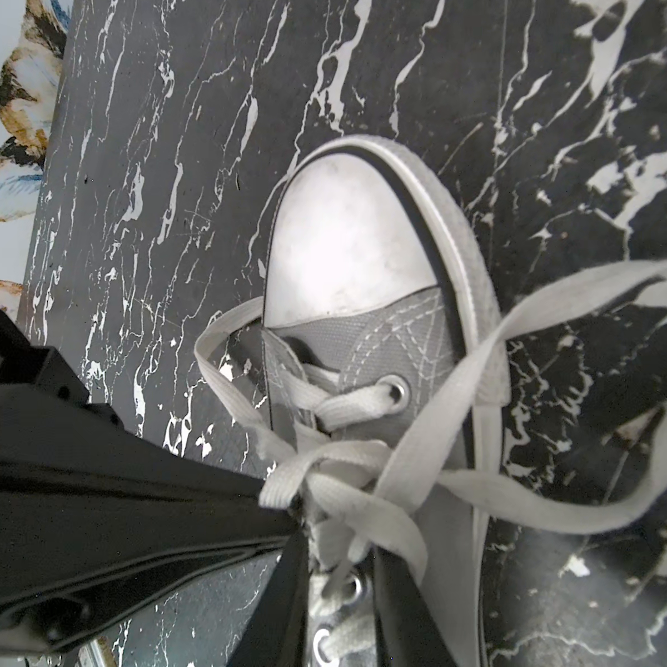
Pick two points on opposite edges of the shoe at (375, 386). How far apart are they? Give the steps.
True size ≈ 16.7 cm
Opposite edges: (238, 306), (618, 527)
Apparent size = √((618 − 238)² + (527 − 306)²) = 440 px
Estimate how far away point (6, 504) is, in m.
0.079
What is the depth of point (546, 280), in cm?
11.5
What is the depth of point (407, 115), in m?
0.146
